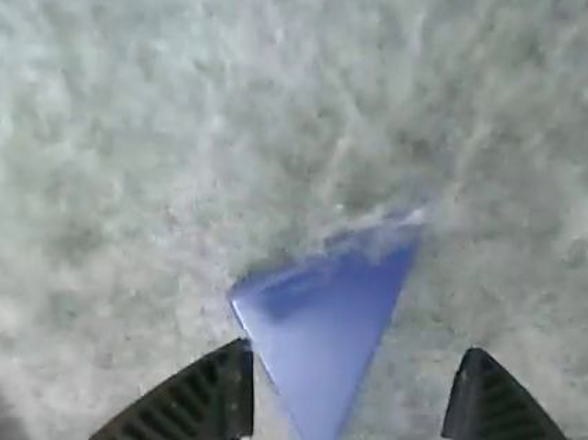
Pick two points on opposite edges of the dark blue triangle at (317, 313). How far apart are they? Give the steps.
True span: about 3.5 cm
Edge pixels: (238, 279), (380, 341)
Span in the image = sqrt((380 - 238)^2 + (341 - 279)^2) = 155 px
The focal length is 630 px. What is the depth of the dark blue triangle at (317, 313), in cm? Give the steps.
Distance = focal length * true span / span in the image = 630 * 3.5 / 155 = 14.2 cm
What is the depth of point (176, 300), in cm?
14.4
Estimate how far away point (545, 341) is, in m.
0.14
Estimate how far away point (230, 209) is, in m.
0.14
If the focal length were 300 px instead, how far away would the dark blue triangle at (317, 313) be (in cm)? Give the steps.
Distance = focal length * true span / span in the image = 300 * 3.5 / 155 = 6.8 cm
